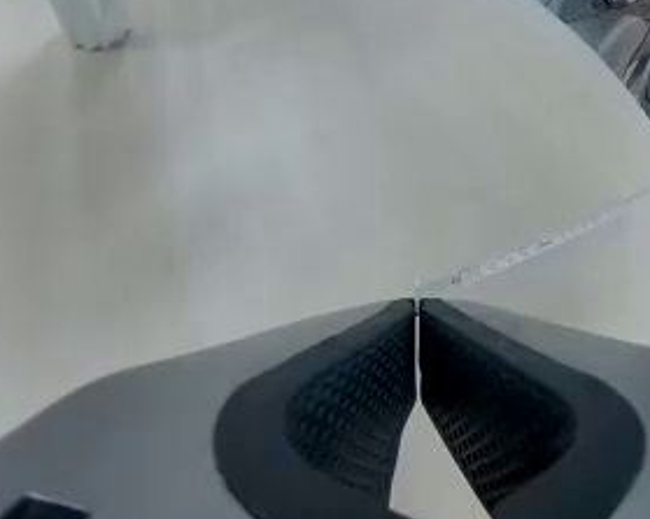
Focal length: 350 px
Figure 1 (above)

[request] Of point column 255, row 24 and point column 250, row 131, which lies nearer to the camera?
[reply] point column 250, row 131
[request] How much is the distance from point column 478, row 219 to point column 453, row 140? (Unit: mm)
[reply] 80 millimetres
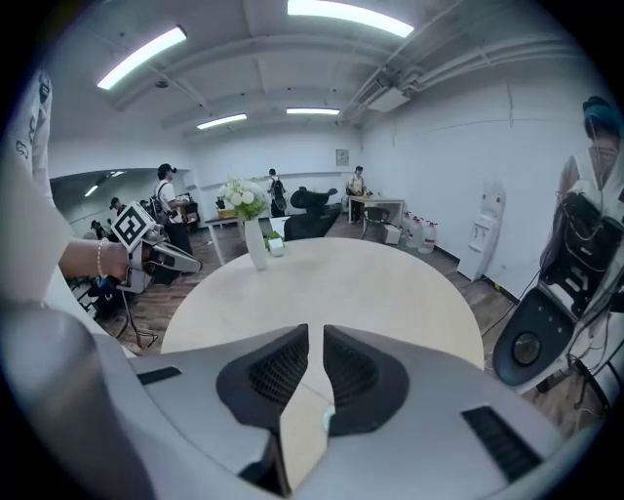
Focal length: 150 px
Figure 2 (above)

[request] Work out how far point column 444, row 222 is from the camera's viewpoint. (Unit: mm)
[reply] 2086 millimetres
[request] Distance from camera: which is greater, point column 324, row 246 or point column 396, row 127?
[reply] point column 396, row 127
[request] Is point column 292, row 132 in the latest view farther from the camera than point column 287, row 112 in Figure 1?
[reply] yes
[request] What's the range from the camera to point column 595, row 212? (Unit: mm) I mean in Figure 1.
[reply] 295 millimetres
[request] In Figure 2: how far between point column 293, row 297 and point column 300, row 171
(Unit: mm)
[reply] 5196 millimetres
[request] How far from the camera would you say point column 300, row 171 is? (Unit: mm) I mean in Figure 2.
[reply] 4678 millimetres
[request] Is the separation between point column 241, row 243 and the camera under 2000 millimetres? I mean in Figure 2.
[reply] no
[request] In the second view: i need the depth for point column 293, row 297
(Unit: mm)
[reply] 454 millimetres
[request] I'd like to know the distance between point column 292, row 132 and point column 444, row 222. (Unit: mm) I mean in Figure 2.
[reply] 4951 millimetres
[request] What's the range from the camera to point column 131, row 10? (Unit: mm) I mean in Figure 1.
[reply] 260 millimetres
